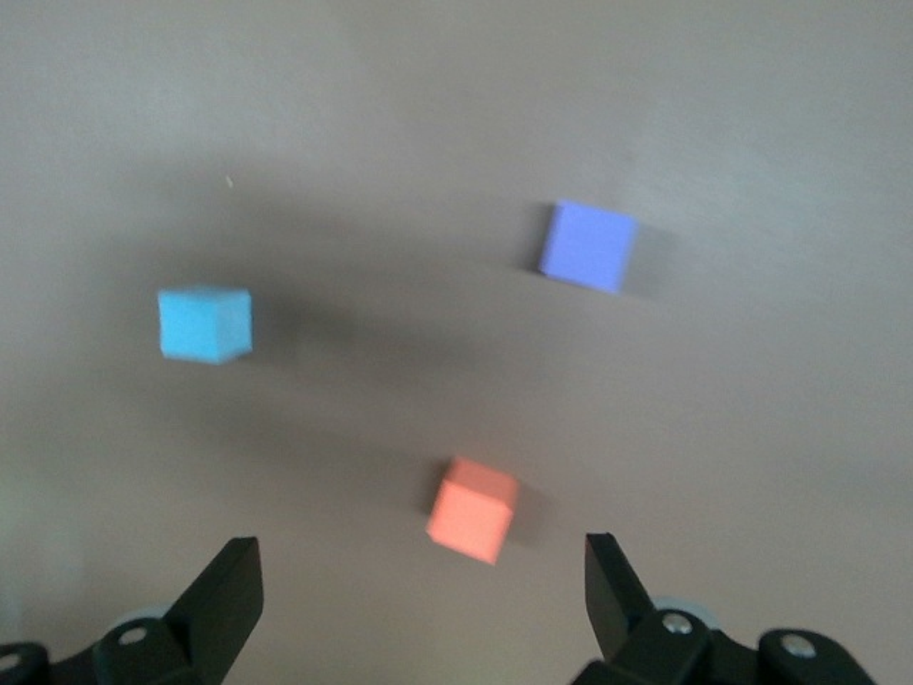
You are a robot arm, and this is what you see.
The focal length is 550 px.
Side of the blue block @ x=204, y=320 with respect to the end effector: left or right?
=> Left!
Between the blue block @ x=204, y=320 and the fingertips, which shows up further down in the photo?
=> In the photo, the fingertips appear further down.
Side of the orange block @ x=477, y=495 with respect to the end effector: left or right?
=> Right!
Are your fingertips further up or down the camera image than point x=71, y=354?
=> The fingertips are further down in the camera image.
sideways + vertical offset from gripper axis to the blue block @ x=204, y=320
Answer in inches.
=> Go 8.8 in left and 1.6 in up.
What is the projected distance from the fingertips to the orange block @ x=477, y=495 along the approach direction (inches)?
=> About 12.9 in along the axis.
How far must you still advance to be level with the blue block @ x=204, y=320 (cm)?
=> Something like 35.8 cm.
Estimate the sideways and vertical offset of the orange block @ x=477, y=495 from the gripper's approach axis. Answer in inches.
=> You'd move 1.2 in right and 4.6 in down.
